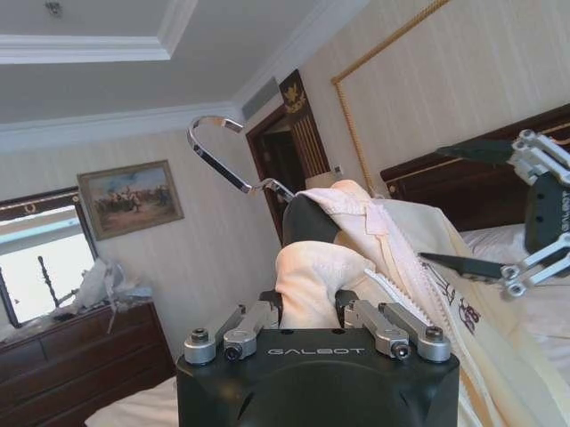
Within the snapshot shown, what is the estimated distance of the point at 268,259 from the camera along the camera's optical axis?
391.5cm

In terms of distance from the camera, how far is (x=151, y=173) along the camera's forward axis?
3375 millimetres

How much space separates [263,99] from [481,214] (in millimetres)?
2333

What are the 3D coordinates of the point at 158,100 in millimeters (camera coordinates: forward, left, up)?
(3286, 1209, 1114)

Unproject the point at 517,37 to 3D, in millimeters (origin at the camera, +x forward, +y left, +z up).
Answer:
(1717, -1134, 891)

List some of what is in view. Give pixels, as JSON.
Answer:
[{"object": "hook", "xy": [218, 166]}]

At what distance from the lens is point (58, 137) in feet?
9.863

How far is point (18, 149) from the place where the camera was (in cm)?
284.5

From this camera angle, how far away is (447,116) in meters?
2.093

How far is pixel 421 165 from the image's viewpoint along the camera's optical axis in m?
2.248

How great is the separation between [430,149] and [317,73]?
1156 mm

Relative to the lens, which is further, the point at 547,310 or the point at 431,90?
the point at 431,90

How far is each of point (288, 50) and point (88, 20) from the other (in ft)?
5.020

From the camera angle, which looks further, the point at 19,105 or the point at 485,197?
the point at 19,105

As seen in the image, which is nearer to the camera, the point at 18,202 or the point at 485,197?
the point at 485,197

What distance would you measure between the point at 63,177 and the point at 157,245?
97.3 cm

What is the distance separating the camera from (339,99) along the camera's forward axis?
2714 mm

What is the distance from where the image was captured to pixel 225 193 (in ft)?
12.355
